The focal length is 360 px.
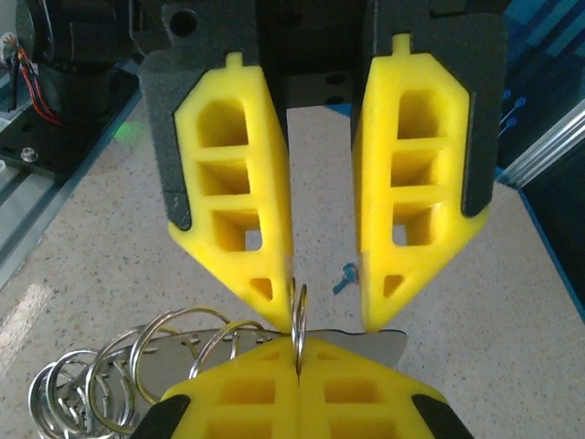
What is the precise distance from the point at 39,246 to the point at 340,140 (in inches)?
17.13

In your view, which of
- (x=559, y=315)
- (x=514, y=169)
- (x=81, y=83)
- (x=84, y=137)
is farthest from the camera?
(x=514, y=169)

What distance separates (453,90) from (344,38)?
0.121 ft

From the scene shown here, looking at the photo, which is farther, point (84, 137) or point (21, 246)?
point (84, 137)

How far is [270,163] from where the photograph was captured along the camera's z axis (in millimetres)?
77

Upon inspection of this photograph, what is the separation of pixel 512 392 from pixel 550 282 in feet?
0.85

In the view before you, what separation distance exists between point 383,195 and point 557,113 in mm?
813

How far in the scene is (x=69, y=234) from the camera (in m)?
0.31

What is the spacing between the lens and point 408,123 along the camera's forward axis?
8.2 centimetres

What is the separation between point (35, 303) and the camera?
0.874 feet

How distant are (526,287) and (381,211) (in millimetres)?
573

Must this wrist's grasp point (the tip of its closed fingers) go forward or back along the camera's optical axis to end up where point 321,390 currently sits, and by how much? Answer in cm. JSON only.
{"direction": "back", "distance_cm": 2.7}

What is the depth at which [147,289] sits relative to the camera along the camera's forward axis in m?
0.31

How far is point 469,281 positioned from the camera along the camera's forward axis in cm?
48.9

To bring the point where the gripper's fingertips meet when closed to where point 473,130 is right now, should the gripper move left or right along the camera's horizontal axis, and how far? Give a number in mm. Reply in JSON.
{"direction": "right", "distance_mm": 35}

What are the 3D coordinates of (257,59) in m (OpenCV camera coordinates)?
(-0.007, -0.033, 0.072)

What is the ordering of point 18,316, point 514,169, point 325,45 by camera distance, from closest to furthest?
1. point 325,45
2. point 18,316
3. point 514,169

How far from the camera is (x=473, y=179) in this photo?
75mm

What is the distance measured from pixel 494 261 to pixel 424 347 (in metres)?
0.24

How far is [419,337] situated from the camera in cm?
39.3

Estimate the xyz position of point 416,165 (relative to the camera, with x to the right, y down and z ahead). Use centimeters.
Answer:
(2.8, -1.3, 8.0)

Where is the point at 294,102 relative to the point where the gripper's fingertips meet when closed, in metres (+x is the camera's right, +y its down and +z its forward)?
(-0.001, -0.076, 0.031)

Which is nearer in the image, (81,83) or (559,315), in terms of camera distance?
(81,83)

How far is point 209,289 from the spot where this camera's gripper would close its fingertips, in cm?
25.1

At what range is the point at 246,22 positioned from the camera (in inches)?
2.82

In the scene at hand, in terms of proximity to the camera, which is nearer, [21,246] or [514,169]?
[21,246]

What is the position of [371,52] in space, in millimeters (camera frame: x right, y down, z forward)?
(16, -35, 72)
